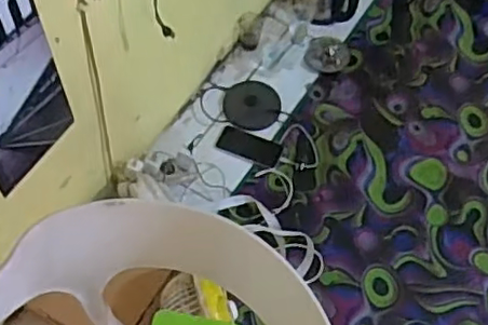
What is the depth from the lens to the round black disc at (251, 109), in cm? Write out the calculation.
Opposite edges: (221, 106), (281, 106)
Physical size parallel to the image plane: about 15.9 cm
Size in pixels = 281 - 221 = 60 px
Focal length: about 660 px
Depth = focal length * physical size / size in pixels = 660 * 15.9 / 60 = 174.9 cm
